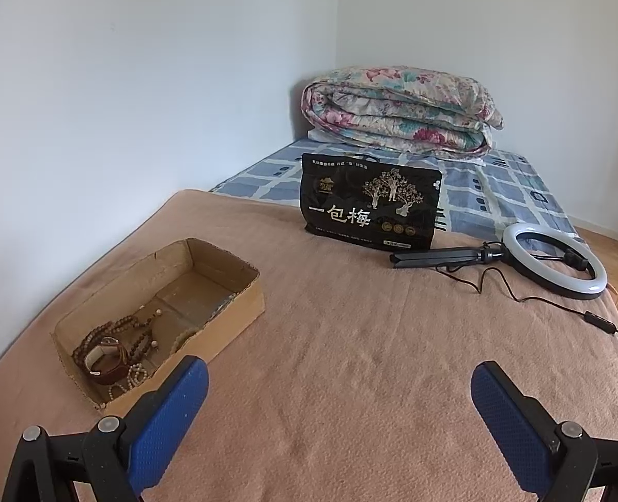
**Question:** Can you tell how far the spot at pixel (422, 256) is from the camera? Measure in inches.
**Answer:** 19.3 inches

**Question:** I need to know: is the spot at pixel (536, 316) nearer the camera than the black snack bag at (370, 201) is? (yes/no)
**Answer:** yes

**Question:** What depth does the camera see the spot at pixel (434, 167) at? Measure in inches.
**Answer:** 39.0 inches

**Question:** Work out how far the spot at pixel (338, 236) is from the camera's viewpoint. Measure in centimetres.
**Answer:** 57.2 centimetres

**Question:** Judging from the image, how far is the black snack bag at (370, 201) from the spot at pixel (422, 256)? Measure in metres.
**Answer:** 0.125 metres

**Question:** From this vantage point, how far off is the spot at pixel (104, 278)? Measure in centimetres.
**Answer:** 48.5 centimetres

